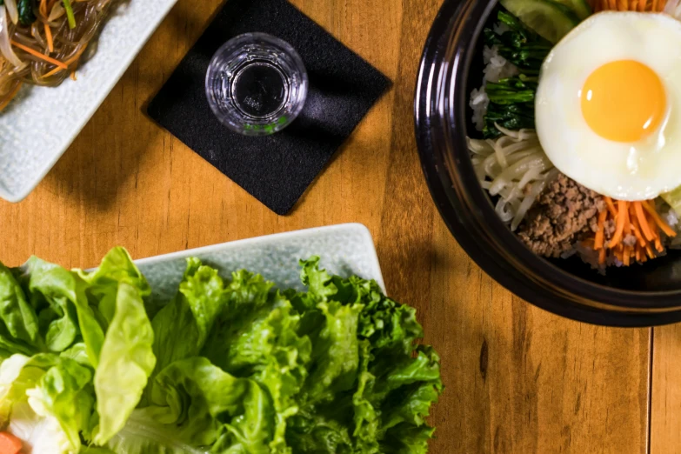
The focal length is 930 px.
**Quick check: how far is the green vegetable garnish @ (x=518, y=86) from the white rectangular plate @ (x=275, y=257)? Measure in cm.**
Approximately 14.1 cm

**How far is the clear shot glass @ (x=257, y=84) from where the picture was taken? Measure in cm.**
Approximately 49.5 cm

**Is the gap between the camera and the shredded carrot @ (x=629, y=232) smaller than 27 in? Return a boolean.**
True

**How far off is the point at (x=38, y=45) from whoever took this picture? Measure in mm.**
Approximately 479 mm

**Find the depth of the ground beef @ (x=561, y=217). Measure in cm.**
Approximately 44.2 cm

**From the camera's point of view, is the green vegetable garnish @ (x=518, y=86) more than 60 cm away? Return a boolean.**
False

